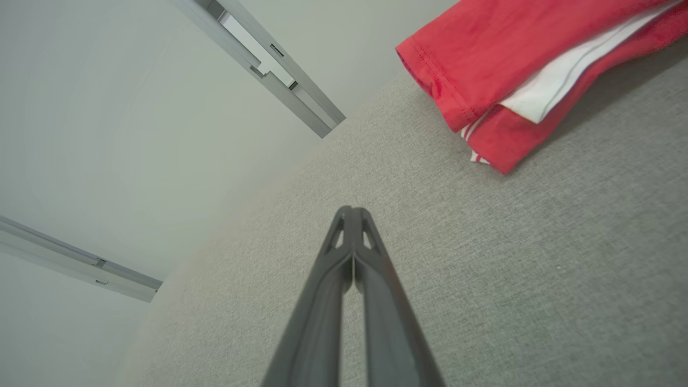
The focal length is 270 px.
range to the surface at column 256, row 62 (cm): 63
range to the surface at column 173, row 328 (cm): 40
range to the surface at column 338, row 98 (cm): 70
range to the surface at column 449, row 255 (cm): 17
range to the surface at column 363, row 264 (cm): 7
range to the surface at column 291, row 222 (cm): 32
